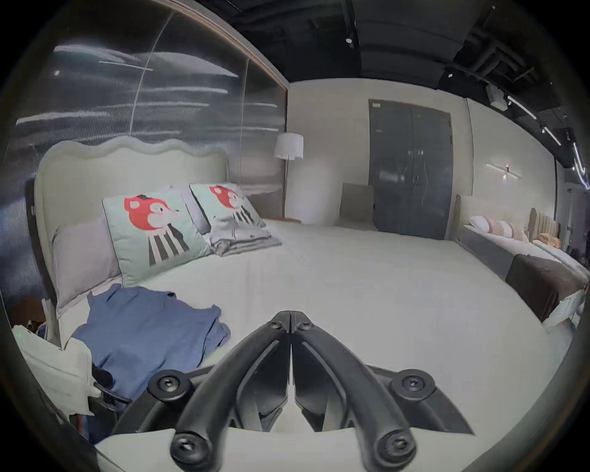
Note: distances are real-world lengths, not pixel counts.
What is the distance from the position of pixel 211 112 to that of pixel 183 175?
0.69 metres

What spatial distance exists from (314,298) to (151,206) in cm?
71.0

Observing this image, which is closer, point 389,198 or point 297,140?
point 297,140

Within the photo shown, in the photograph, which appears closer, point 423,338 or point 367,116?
point 423,338

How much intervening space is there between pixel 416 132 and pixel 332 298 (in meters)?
2.93

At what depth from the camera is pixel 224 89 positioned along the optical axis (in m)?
1.23

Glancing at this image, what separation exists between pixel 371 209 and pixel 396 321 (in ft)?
5.53

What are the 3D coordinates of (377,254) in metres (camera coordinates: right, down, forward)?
(0.385, 0.081, 0.755)

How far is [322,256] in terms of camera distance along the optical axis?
2.423 ft

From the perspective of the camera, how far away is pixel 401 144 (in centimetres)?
211.4

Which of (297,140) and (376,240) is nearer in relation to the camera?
(376,240)

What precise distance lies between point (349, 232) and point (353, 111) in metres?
2.30

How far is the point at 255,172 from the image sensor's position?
201.8cm

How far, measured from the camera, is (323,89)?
2233 millimetres

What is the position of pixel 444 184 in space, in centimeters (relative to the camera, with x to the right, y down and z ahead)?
(234.9, -83.4, 201.3)

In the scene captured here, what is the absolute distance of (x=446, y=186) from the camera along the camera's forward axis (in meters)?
2.01

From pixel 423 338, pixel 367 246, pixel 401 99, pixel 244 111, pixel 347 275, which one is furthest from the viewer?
pixel 401 99

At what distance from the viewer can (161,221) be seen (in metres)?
0.56

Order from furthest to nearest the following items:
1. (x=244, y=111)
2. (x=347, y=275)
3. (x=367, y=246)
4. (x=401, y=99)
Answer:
1. (x=401, y=99)
2. (x=244, y=111)
3. (x=367, y=246)
4. (x=347, y=275)

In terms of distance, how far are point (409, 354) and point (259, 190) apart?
2.18m

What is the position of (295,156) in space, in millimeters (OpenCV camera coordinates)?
(5, -1026, 2078)

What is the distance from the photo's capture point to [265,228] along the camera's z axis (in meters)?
1.16

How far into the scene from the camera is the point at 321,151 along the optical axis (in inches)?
100.45
